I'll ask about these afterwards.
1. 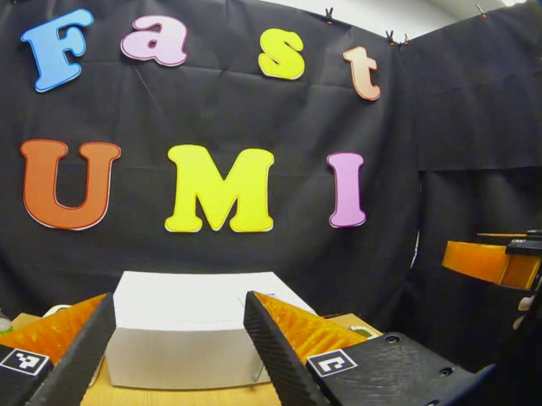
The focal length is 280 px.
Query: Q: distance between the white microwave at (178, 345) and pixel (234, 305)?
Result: approx. 14.1 centimeters
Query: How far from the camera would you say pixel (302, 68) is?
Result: approx. 86.4 centimeters
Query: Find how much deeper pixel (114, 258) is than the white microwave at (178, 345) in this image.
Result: approx. 27.7 centimeters
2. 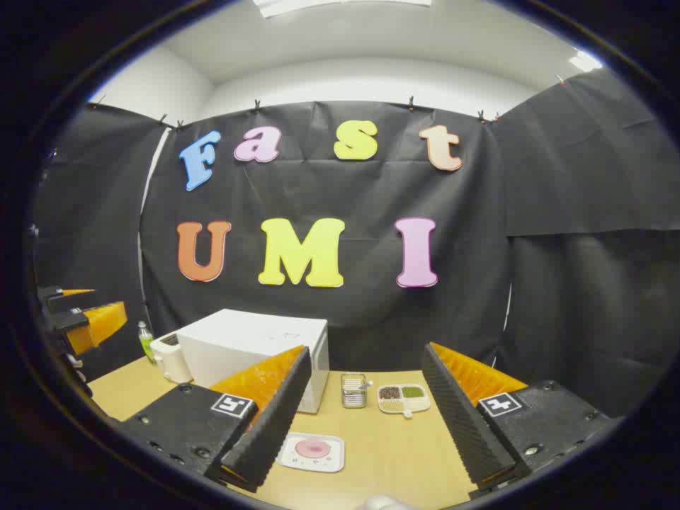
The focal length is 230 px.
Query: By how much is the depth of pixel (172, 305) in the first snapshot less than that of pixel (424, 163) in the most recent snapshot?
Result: 37.2 centimeters
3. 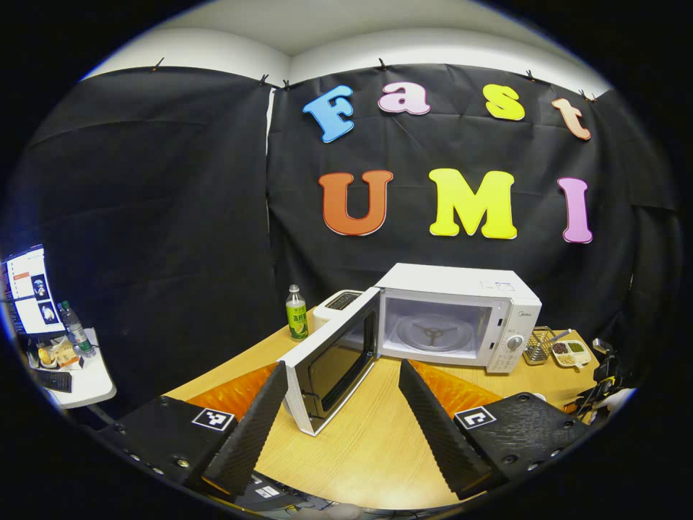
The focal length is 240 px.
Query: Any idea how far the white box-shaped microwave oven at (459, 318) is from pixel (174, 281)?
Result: approx. 97.8 centimeters
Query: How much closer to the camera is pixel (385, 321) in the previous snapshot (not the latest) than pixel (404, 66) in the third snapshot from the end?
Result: 15.5 centimeters
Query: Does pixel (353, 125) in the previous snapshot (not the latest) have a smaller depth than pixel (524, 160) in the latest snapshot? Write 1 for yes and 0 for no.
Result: 0
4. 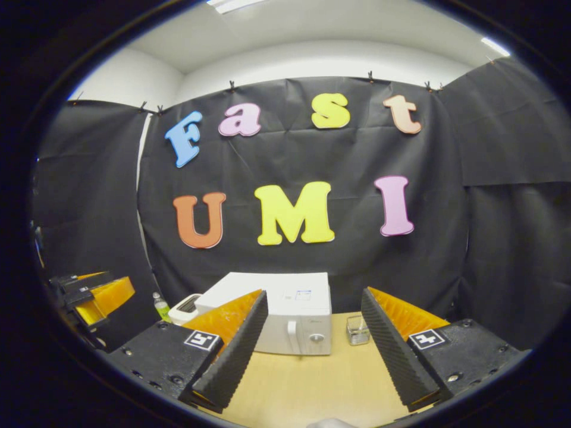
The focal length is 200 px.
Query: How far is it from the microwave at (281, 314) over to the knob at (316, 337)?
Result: approx. 13.2 centimeters
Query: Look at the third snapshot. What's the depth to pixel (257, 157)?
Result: approx. 85.2 centimeters
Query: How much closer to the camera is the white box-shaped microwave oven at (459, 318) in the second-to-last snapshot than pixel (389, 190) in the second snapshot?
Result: 22.6 centimeters
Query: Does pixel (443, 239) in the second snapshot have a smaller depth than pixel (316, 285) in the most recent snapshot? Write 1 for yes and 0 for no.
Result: 0
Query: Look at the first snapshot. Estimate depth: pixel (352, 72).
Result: approx. 92.6 centimeters
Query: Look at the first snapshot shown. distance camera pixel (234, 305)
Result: approx. 48.8 centimeters
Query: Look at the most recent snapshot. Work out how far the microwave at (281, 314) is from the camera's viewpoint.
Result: approx. 42.5 centimeters
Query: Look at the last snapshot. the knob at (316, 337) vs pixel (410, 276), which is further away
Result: pixel (410, 276)
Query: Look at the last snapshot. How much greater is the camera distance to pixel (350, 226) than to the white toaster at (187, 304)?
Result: approx. 18.7 centimeters
